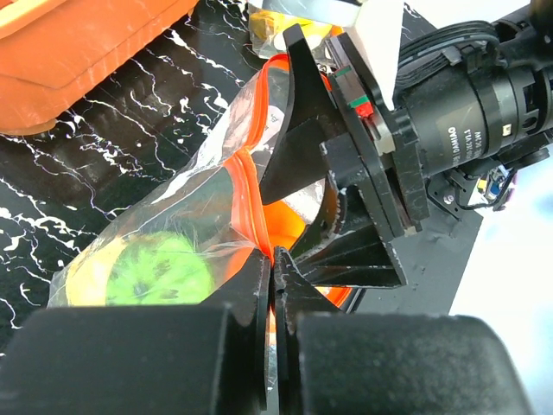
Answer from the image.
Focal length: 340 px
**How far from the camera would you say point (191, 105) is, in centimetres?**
43.5 cm

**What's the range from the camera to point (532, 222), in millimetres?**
553 mm

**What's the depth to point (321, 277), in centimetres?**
19.5 cm

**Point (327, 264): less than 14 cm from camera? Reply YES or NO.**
NO

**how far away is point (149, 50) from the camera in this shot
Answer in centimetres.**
44.0 cm

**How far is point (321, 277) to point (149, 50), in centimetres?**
40.0 cm

